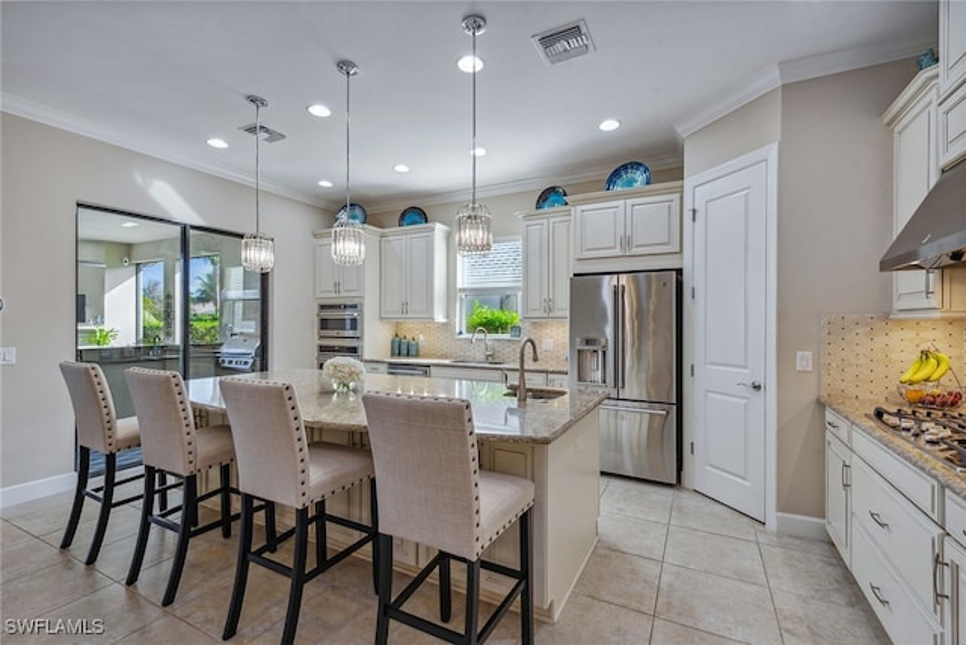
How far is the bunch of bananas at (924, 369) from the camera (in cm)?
237.0
